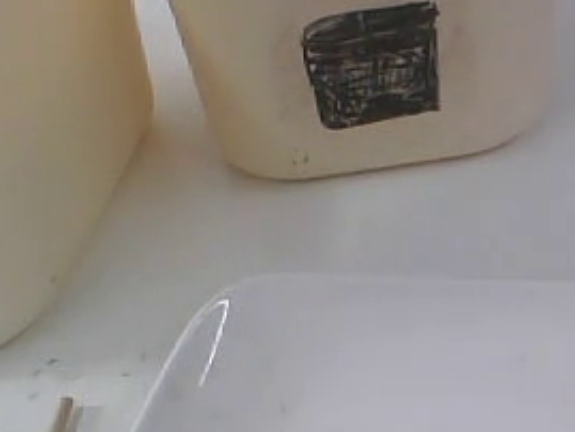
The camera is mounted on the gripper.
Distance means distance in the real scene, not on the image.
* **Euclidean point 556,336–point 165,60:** 33.7 centimetres
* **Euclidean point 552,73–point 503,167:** 8.2 centimetres
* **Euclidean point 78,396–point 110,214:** 12.4 centimetres
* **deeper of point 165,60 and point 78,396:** point 165,60
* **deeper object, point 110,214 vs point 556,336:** point 110,214
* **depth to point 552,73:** 51.3 centimetres
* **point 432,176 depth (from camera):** 46.1 centimetres
